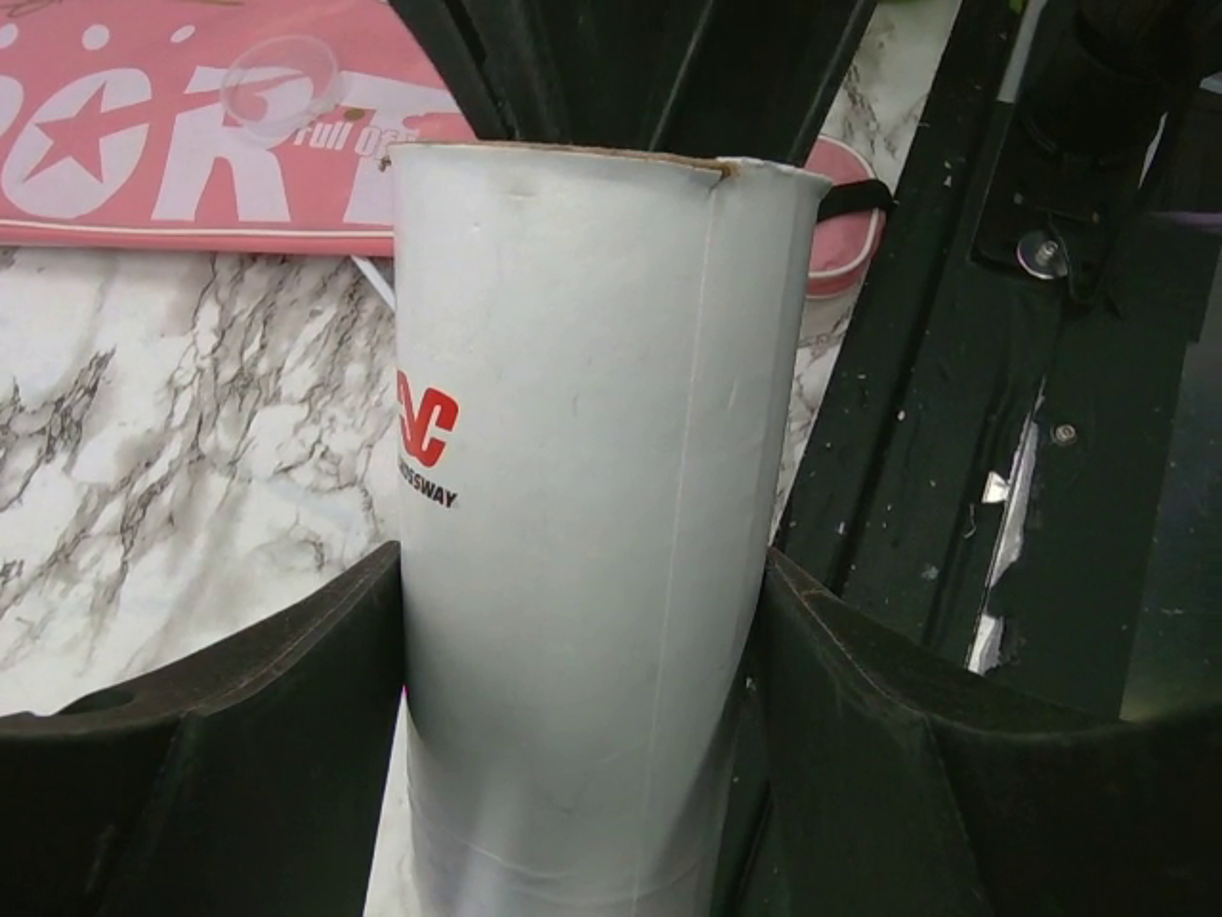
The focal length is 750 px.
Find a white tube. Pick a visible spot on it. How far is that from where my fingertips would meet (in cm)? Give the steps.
Where the fingertips would meet: at (583, 562), depth ≈ 14.9 cm
White tube: at (600, 304), depth ≈ 8.9 cm
Forward = object depth - fingertip depth = 8.9 - 14.9 = -6.0 cm
Right of the fingertips ≈ 0.5 cm
Down from the fingertips ≈ -3.8 cm
Straight-line distance = sqrt(forward^2 + right^2 + down^2) = sqrt((-6.0)^2 + 0.5^2 + (-3.8)^2) = 7.1 cm
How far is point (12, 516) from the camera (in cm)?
38.9
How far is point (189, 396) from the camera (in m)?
0.404
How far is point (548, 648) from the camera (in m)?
0.104
